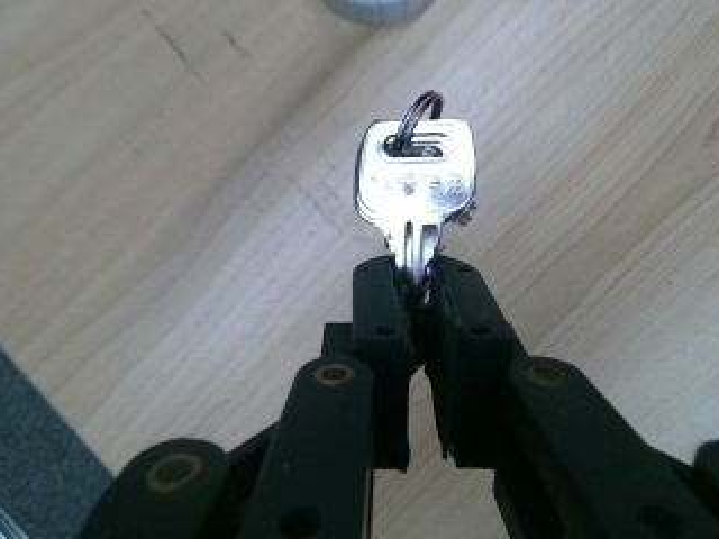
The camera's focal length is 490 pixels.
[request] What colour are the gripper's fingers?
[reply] Black
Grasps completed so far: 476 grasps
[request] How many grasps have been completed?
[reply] 476 grasps
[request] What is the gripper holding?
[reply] The gripper is holding a silver key with a ring through its head.
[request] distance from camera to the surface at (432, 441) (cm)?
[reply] About 20.1 cm.
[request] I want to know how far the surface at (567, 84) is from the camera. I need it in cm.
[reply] About 20.0 cm.
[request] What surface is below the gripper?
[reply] It is a light wooden surface with visible grain.
